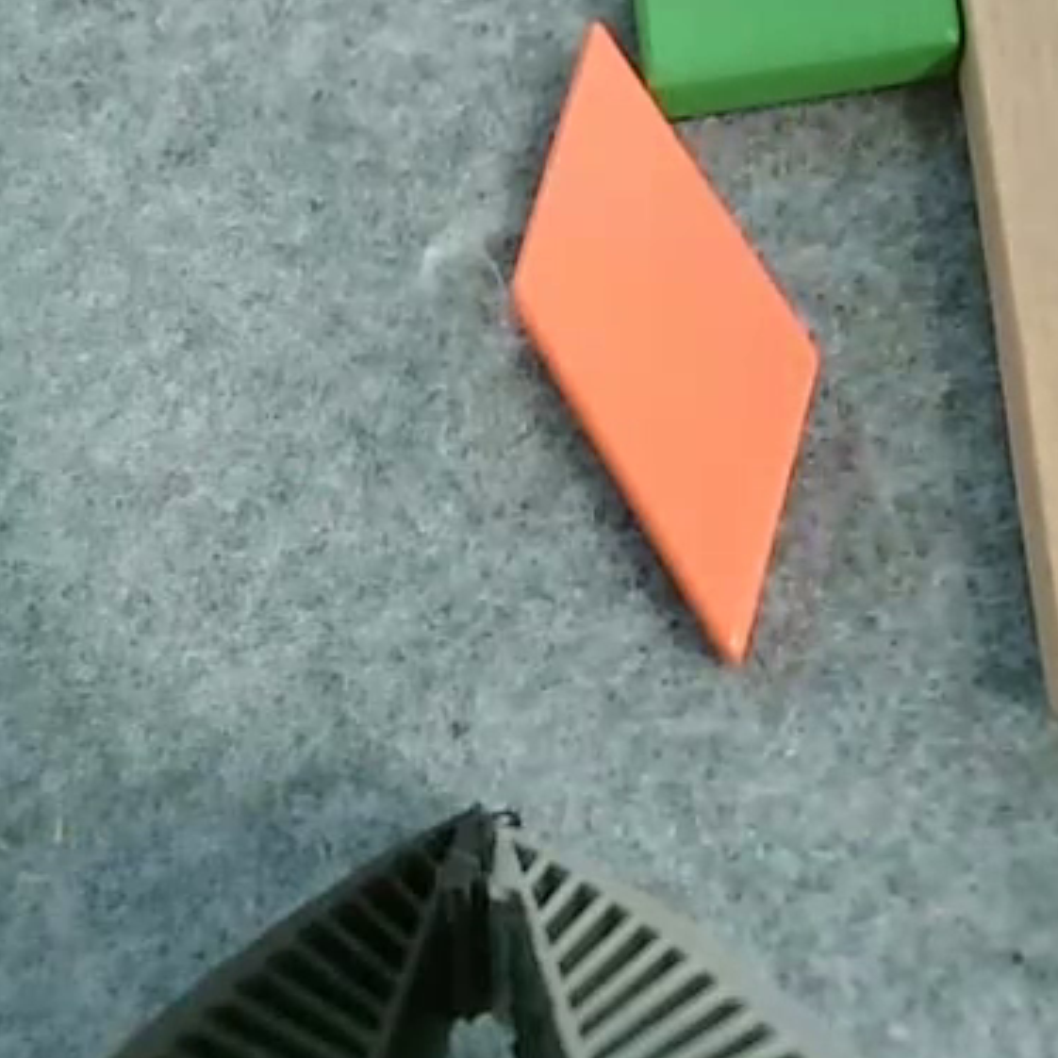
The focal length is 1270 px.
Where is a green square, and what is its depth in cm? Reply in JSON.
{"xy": [787, 26], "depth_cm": 14.2}
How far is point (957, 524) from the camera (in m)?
0.14
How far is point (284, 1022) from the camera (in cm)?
9.6
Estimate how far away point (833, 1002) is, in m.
0.13
